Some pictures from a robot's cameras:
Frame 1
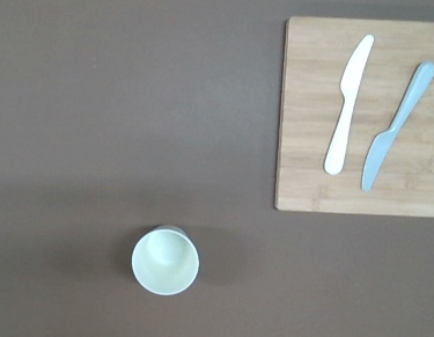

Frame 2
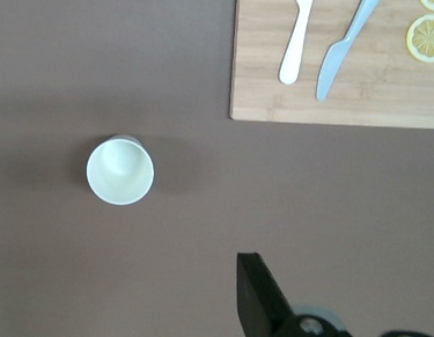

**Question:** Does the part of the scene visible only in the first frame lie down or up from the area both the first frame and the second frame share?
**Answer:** up

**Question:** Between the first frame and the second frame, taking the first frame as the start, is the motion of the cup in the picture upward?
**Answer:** yes

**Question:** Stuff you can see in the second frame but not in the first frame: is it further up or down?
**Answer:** down

